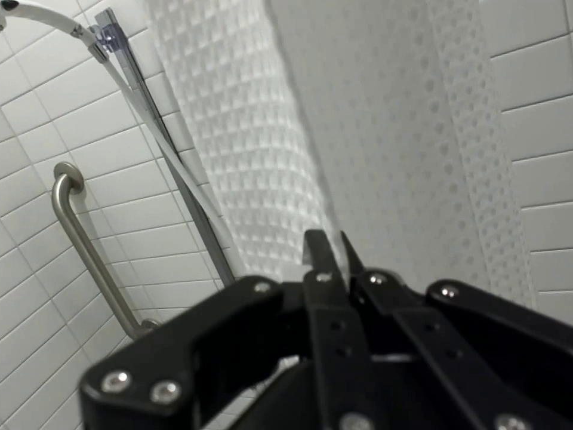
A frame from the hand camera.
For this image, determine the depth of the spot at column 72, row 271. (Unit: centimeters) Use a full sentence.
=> The spot at column 72, row 271 lies at roughly 107.9 cm from the camera.
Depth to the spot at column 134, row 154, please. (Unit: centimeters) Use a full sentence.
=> Seen from the camera, the spot at column 134, row 154 lies at a depth of 91.6 cm.
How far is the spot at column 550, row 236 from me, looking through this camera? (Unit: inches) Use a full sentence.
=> The camera sees the spot at column 550, row 236 at a depth of 29.0 in.
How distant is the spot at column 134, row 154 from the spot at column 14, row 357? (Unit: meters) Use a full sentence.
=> Going straight from the spot at column 14, row 357 to the spot at column 134, row 154 covers 0.533 m.
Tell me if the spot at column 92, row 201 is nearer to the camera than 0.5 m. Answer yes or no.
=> no
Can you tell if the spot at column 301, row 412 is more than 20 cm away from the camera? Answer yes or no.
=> no
